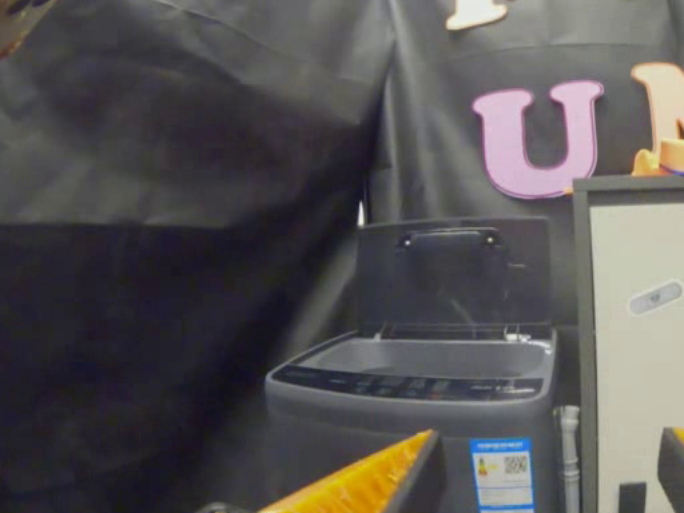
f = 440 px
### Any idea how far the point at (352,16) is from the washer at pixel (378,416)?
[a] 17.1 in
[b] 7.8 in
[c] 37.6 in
c

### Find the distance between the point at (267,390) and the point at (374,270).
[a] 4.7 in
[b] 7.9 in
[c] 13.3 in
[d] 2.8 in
c

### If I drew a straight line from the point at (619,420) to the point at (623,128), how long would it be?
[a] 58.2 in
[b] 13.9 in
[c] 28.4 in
c

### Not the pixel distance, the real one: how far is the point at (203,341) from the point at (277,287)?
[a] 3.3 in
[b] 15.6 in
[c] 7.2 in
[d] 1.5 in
c

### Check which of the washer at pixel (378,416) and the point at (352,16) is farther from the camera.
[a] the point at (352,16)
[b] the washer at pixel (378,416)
a

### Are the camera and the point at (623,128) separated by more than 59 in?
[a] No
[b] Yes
a

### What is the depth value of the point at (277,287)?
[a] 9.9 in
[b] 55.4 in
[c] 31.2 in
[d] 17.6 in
c

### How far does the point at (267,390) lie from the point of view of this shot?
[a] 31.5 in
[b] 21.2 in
b

